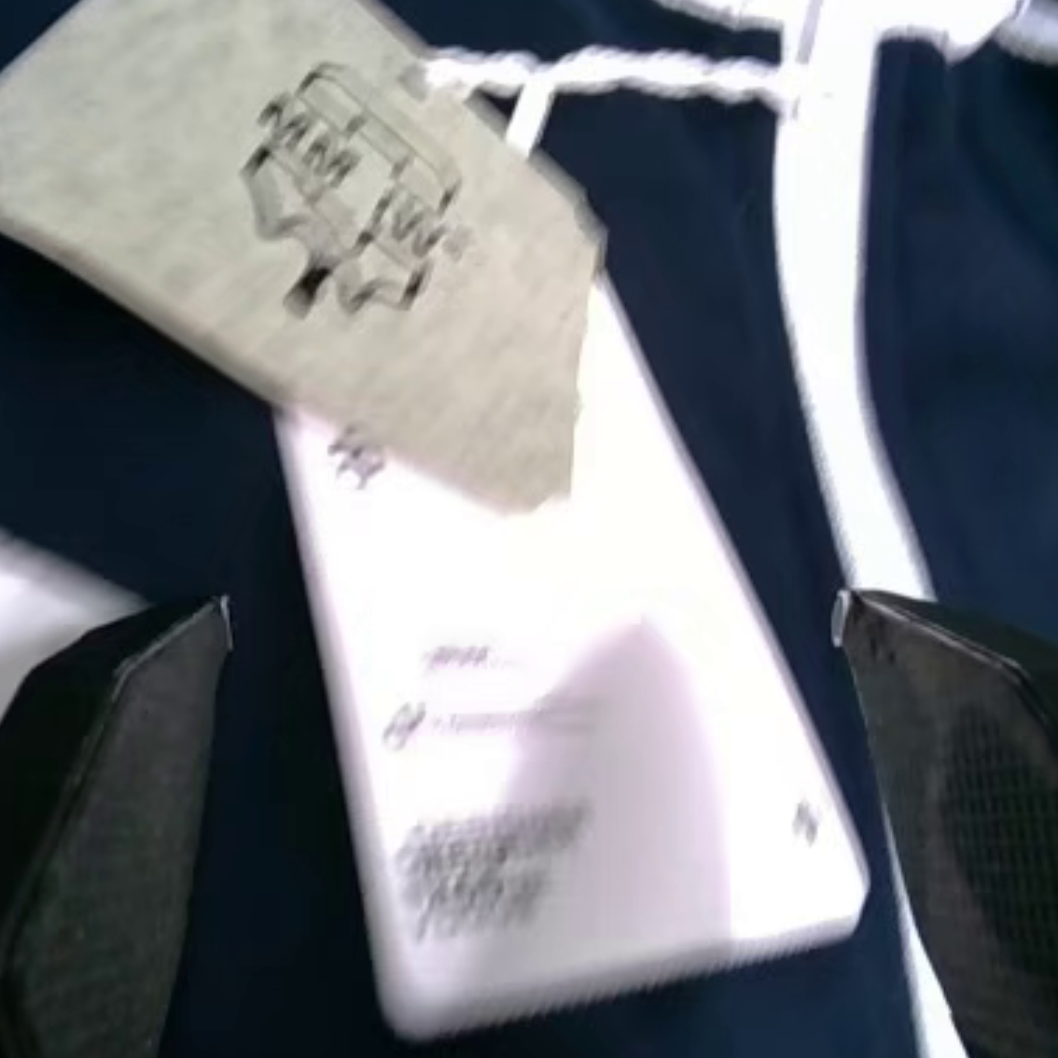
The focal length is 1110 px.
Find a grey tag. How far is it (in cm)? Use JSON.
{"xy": [222, 141], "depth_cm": 11.4}
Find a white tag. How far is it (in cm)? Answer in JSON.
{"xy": [594, 807], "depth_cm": 10.4}
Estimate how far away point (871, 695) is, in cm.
10.1
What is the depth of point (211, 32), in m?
0.12
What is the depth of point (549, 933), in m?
0.10
